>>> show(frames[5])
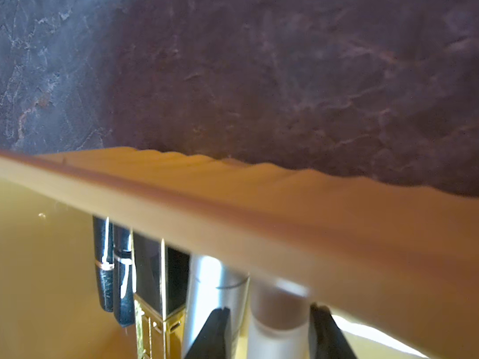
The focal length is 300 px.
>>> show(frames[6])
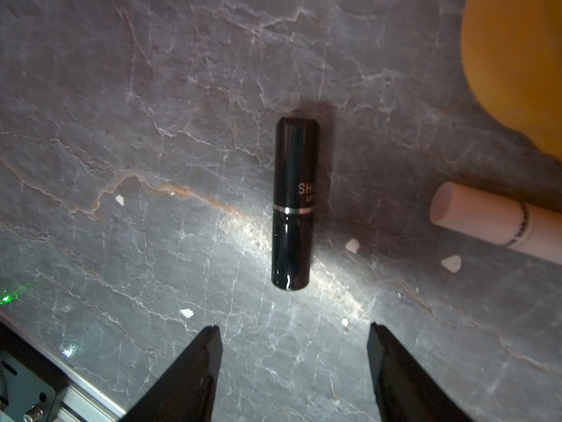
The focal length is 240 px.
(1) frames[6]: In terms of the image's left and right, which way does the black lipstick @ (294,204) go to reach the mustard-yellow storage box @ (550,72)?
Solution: Right
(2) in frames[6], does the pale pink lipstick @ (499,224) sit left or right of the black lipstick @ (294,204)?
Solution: Right
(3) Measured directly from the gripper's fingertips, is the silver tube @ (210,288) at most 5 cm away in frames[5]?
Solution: Yes
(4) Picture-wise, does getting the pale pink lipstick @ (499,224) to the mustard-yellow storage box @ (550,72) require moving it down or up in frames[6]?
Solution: Up
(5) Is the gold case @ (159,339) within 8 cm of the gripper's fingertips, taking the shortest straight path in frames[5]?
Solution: Yes
